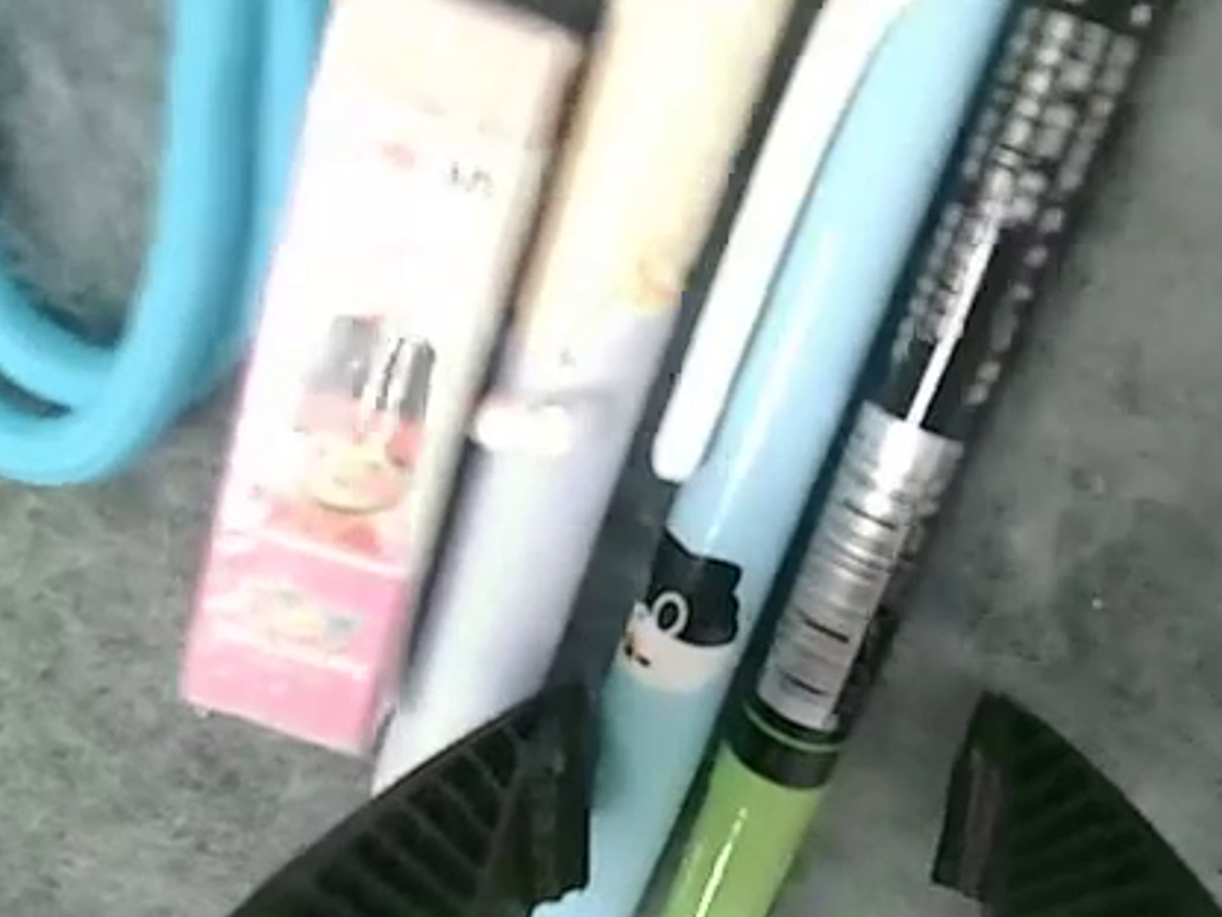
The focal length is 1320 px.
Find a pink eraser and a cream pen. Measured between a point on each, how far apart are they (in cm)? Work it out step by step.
Pink eraser: pixel (359, 483), depth ≈ 10.1 cm
Cream pen: pixel (624, 174), depth ≈ 9.7 cm
Difference across the image ≈ 3.0 cm
Depth difference = 10.1 - 9.7 = 0.4 cm
Straight-line distance = √(difference across the image² + depth difference²) = √(3.0² + 0.4²) = 3.0 cm
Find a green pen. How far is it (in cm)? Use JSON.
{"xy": [976, 292], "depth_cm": 10.5}
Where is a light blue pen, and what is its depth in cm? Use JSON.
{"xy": [756, 483], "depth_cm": 11.1}
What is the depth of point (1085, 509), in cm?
11.8
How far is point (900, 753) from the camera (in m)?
0.13
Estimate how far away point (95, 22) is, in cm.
10.3
